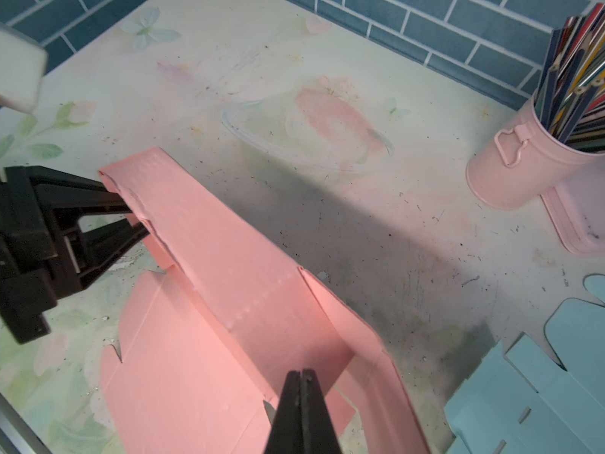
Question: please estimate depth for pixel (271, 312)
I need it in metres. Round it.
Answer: That's 0.11 metres.

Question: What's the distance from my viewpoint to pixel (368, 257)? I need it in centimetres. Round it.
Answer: That's 34 centimetres.

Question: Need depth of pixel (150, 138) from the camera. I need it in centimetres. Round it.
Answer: 40 centimetres or so.

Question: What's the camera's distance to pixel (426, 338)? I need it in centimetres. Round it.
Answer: Close to 30 centimetres.

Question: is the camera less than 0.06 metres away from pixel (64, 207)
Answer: Nope.

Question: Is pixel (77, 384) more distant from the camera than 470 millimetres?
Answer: Nope.

